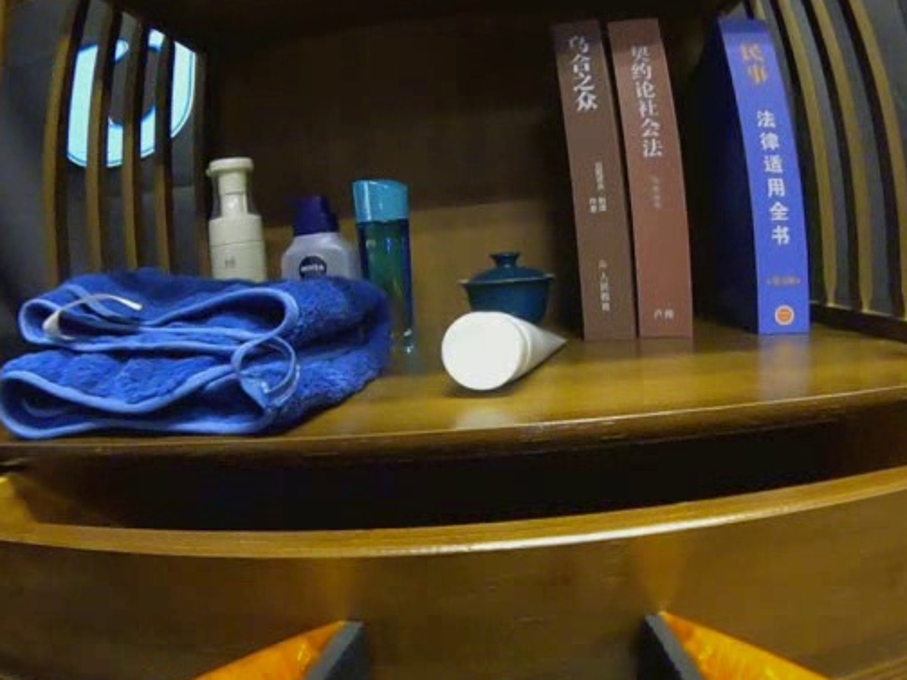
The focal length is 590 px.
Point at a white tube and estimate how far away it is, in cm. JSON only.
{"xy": [496, 345], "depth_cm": 25.4}
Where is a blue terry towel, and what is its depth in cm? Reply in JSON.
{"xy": [175, 354], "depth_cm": 22.4}
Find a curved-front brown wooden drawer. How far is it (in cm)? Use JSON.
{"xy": [889, 570], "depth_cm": 13.7}
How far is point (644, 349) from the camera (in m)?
0.355
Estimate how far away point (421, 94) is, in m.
0.501
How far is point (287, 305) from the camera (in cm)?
23.7
